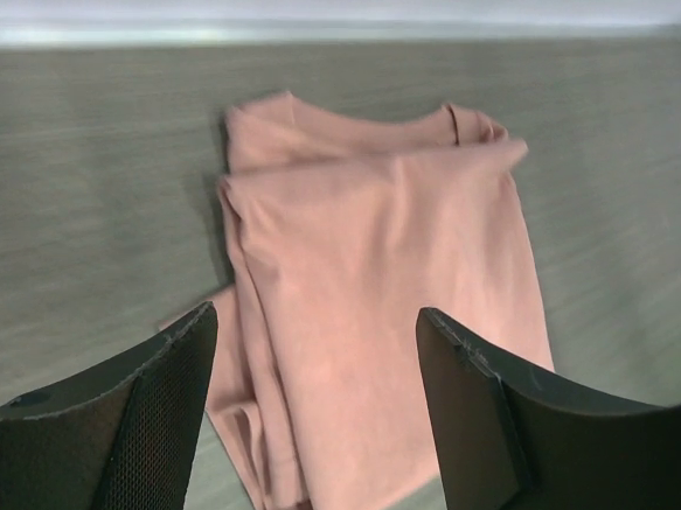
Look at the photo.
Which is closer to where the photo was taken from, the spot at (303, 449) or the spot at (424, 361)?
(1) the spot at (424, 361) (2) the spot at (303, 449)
(1)
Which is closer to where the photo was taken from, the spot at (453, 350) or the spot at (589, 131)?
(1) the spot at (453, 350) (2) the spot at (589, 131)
(1)
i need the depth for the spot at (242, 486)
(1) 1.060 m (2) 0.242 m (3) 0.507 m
(2)
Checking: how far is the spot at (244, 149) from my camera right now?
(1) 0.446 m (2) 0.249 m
(2)
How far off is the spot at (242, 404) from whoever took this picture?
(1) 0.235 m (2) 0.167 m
(1)
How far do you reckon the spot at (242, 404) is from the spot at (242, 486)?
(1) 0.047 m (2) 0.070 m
(1)
